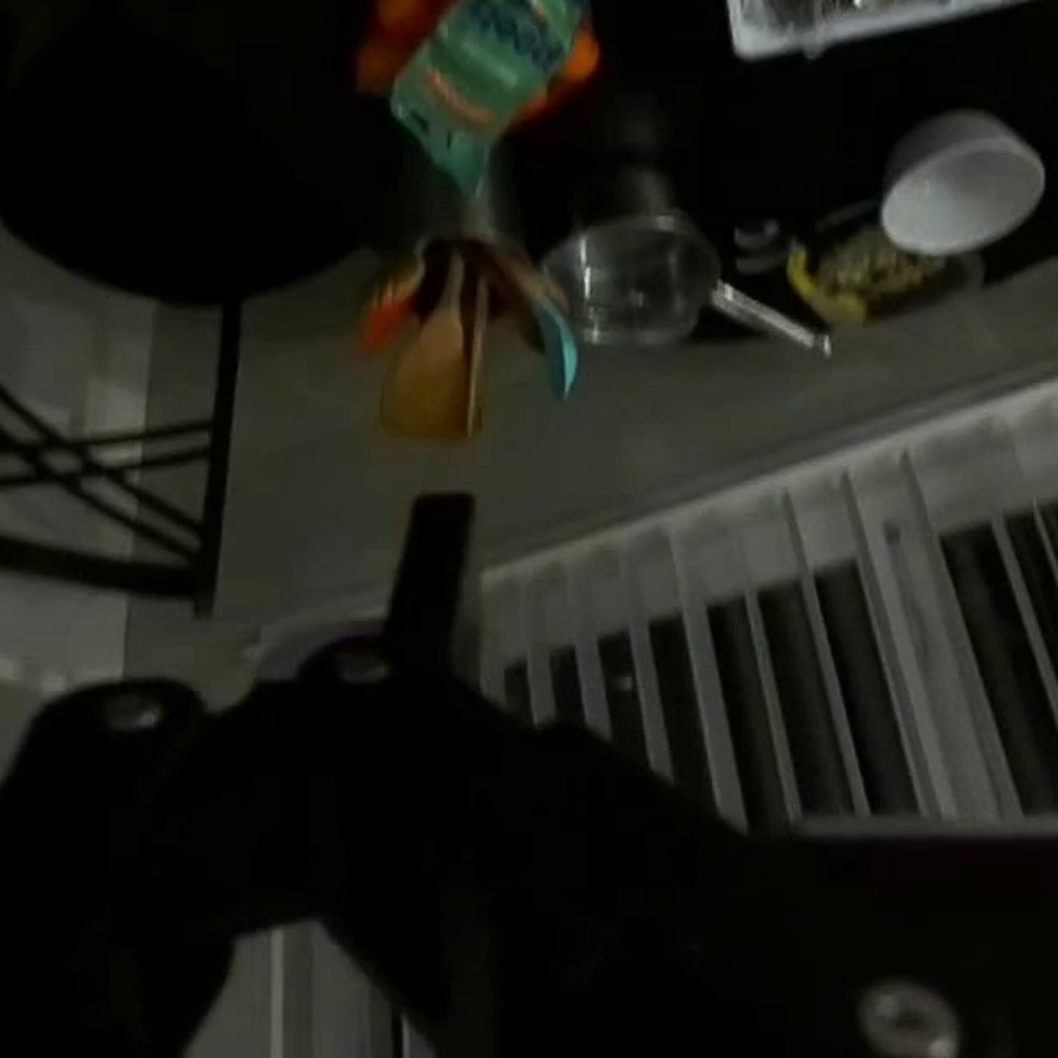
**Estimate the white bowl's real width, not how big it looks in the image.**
Around 0.15 meters across.

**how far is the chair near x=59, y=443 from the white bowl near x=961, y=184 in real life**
Just about 1.32 meters.

